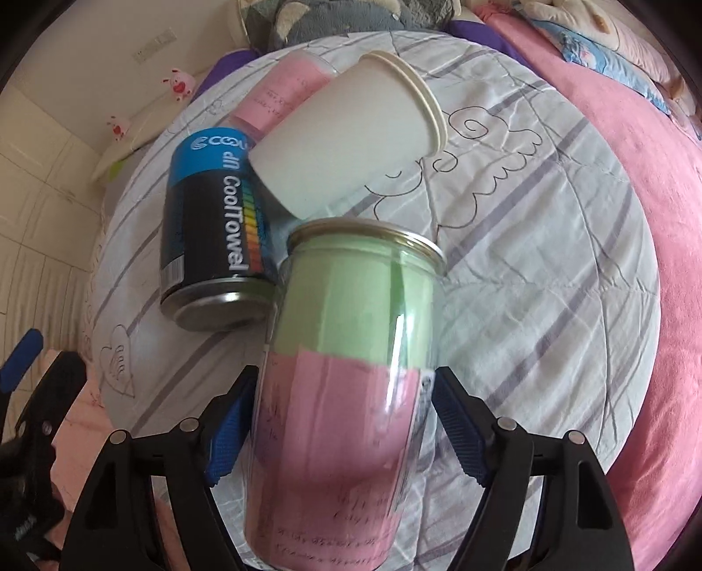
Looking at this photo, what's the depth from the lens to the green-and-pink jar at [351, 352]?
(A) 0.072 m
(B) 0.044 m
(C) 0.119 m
(A)

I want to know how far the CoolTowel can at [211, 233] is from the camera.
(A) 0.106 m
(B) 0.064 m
(A)

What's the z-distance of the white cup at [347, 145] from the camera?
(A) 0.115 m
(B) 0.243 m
(A)

